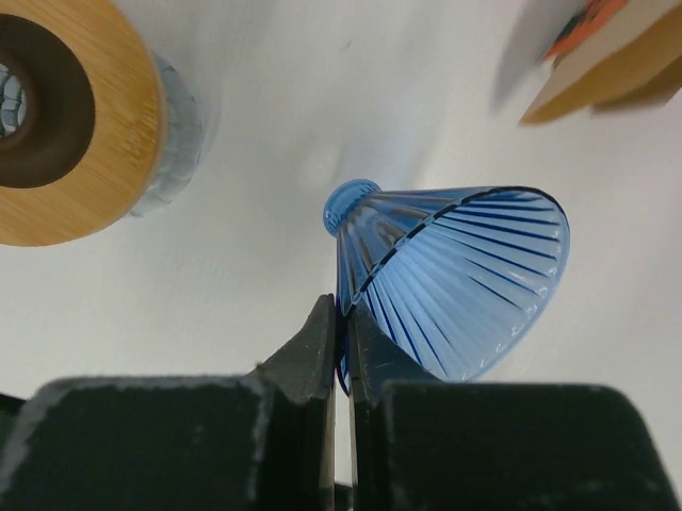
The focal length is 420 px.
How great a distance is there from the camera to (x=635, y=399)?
330 millimetres

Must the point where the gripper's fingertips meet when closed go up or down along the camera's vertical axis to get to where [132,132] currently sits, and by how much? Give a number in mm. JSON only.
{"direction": "up", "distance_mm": 70}

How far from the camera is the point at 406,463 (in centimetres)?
3.0

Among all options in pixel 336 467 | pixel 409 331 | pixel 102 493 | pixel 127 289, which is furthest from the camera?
pixel 127 289

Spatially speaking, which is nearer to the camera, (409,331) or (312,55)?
(409,331)

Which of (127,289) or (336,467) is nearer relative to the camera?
(336,467)

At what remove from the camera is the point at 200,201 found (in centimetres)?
28.6

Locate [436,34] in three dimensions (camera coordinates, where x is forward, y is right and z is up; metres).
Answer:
(0.272, 0.060, 0.148)

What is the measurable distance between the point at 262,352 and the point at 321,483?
0.252 meters

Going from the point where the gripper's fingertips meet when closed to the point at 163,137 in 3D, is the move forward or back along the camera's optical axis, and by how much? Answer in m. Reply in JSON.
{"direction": "forward", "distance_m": 0.035}

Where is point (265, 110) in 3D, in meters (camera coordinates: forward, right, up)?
(0.276, -0.053, 0.099)

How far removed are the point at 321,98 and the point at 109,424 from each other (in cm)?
27.3

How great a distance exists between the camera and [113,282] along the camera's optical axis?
29.4 centimetres

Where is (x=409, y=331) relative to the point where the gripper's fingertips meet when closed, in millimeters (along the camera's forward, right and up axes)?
(19, 27, -13)

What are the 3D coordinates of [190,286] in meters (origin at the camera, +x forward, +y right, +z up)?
(0.297, -0.111, -0.020)

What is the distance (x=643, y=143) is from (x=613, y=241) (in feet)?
0.234

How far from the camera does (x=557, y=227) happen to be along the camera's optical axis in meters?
0.146

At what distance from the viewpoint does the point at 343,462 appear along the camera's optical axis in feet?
0.354

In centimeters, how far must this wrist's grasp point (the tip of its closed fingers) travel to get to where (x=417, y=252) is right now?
4.5

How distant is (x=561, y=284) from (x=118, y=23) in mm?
312

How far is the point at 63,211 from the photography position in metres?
0.178

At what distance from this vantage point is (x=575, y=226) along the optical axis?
30.1 centimetres

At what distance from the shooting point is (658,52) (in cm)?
18.9

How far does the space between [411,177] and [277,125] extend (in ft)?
0.321

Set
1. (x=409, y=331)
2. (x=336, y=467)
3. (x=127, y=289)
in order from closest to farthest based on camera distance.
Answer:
(x=336, y=467) < (x=409, y=331) < (x=127, y=289)

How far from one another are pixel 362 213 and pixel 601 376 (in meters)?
0.277

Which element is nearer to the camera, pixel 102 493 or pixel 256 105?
pixel 102 493
